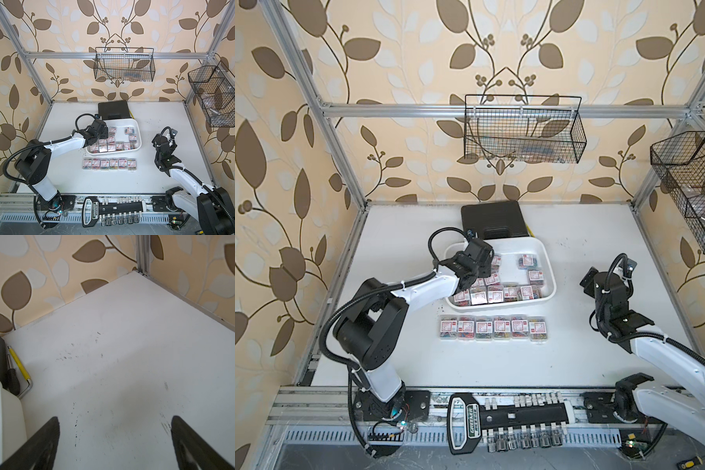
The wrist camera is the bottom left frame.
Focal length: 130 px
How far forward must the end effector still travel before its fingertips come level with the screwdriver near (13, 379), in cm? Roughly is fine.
17 cm

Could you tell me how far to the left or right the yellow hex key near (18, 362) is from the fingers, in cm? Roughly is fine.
24 cm to the left

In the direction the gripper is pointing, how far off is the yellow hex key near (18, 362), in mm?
221 mm

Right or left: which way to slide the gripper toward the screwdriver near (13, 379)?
left

